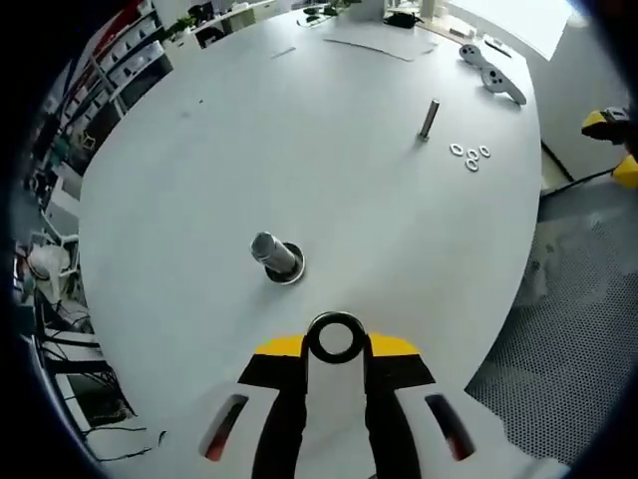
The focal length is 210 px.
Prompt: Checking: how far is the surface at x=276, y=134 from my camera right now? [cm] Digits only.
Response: 23.8

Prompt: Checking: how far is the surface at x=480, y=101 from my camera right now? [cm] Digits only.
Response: 25.8

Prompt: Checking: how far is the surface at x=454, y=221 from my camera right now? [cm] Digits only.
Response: 19.2

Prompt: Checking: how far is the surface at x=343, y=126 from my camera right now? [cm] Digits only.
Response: 23.5

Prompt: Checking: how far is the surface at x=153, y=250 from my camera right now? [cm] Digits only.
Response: 20.4

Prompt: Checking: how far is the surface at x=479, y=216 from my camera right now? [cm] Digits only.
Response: 19.2

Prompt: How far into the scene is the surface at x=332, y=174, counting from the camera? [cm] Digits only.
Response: 21.4

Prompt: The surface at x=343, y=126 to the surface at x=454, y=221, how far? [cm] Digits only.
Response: 17.2

